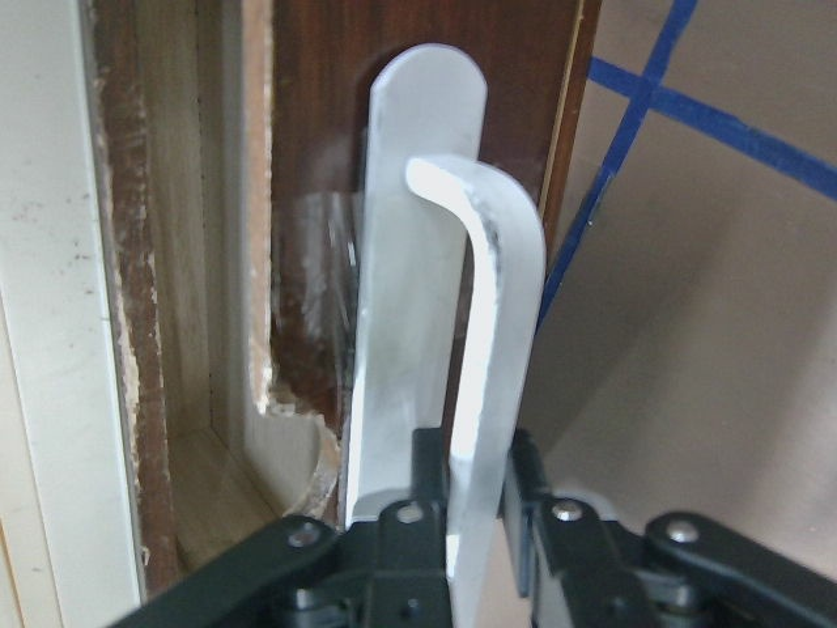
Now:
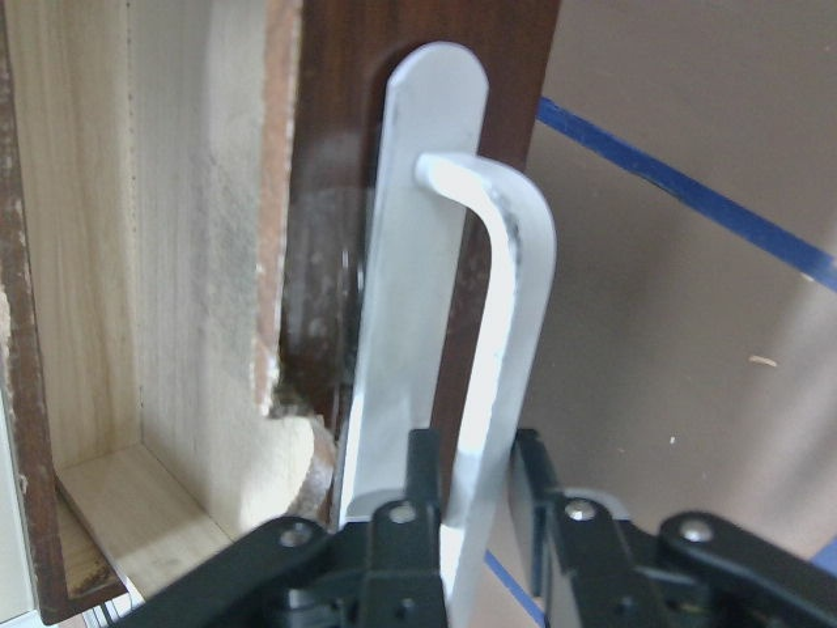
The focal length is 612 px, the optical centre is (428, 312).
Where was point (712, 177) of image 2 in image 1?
out of view
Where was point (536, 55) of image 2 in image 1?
moved
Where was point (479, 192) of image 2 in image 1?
moved
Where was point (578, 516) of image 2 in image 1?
on the gripper
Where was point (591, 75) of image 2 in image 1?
[796, 90]
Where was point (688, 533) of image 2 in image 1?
on the gripper
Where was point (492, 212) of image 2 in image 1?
moved
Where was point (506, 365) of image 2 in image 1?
moved
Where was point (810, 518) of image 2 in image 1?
out of view
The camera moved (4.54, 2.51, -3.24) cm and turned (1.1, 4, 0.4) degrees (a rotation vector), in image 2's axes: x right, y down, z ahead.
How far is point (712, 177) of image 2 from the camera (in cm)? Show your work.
In image 1: out of view, so can't triangulate
Estimated depth ≈ 23.2 cm
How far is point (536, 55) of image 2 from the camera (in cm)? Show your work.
In image 1: it moved, so can't triangulate
Estimated depth ≈ 14.2 cm
